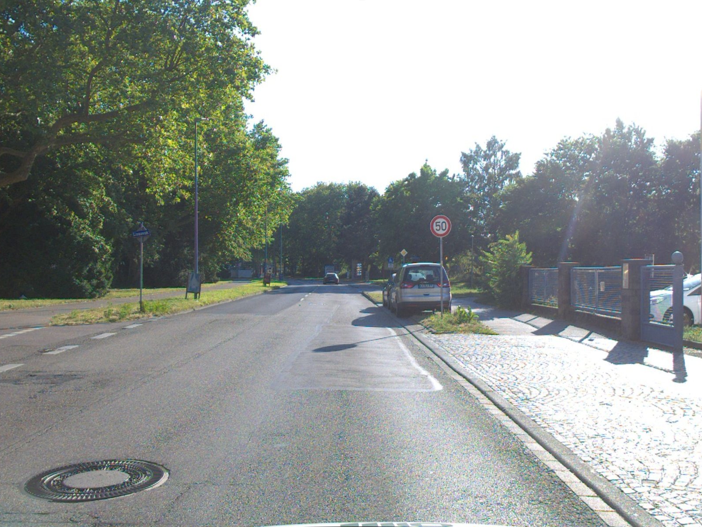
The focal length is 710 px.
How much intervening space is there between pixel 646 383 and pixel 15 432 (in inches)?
285

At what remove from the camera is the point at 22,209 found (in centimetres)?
3575

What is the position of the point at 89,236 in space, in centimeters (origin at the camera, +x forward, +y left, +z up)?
(3568, 1312, 129)

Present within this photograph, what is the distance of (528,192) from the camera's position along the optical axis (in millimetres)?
54934

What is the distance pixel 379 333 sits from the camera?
16770 mm

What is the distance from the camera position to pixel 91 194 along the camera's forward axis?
120 feet

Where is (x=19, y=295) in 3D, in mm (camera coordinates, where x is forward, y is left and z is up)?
(33171, 15423, -1439)

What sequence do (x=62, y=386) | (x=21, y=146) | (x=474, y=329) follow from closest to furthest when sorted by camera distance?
(x=62, y=386) < (x=474, y=329) < (x=21, y=146)

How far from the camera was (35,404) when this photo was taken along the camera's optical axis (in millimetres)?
7781

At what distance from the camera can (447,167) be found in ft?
260

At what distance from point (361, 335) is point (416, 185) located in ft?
206

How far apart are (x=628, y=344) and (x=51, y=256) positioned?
95.2ft

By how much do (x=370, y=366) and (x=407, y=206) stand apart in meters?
66.9

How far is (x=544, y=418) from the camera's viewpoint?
7.23m

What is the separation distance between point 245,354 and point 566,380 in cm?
566

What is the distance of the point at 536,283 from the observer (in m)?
24.1

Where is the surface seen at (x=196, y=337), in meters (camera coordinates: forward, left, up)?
(15.33, 3.33, -1.53)

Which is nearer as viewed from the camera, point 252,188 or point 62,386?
point 62,386

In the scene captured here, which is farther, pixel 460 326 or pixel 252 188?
pixel 252 188

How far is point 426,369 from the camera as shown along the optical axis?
10.5 meters

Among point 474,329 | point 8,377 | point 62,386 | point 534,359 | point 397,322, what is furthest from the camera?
point 397,322

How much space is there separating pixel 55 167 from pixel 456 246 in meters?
48.5

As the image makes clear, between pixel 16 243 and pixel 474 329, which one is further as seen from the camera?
pixel 16 243
